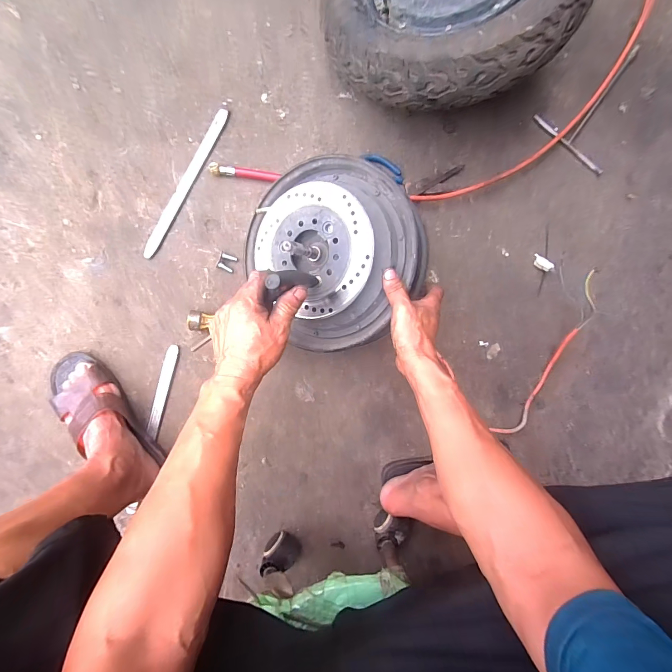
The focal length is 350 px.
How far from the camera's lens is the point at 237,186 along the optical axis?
0.604 meters

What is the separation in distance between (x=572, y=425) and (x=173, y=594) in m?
0.690

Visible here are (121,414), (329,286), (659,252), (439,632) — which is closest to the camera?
(439,632)

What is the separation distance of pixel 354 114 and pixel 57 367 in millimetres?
659

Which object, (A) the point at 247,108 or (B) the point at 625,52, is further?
(B) the point at 625,52

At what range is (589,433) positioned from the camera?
2.118 ft

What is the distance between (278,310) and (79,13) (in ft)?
2.190

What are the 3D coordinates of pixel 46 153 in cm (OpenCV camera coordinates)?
(-47.1, -29.7, 57.2)

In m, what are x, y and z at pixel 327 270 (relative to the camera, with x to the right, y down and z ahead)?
(-0.011, -0.085, 0.454)

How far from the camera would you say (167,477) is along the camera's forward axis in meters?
0.296

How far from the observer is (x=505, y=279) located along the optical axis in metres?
0.667

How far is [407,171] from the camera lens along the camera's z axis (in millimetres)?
644

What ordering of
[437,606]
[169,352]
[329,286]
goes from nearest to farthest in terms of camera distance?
[437,606]
[329,286]
[169,352]

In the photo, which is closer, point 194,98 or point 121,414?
point 121,414

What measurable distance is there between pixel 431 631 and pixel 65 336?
25.12 inches

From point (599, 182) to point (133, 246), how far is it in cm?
86.8

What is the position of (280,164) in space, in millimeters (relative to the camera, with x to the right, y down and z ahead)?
(-99, -302, 620)

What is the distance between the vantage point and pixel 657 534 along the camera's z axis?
10.54 inches

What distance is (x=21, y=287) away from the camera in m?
0.565

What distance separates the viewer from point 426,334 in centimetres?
41.9

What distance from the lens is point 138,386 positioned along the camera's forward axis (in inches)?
22.88

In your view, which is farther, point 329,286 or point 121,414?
point 121,414

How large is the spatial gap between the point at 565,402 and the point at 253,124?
76.4cm
